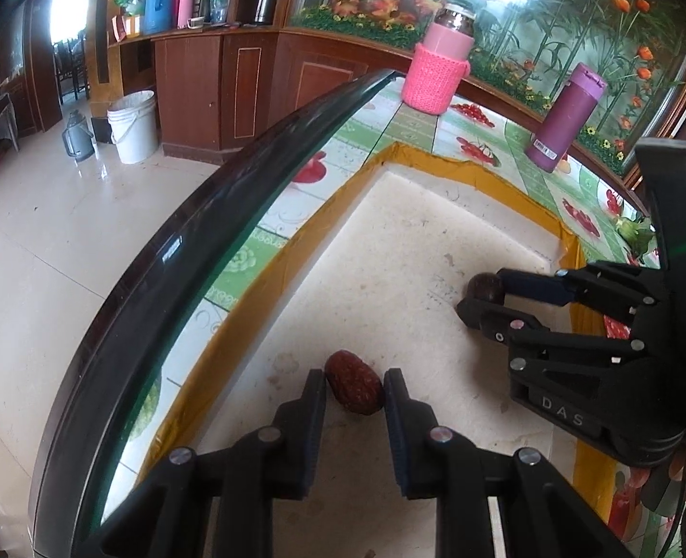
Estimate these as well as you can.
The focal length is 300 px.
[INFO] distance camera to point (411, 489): 0.060 metres
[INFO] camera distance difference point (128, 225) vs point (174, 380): 0.938 metres
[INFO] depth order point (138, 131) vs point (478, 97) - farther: Point (138, 131)
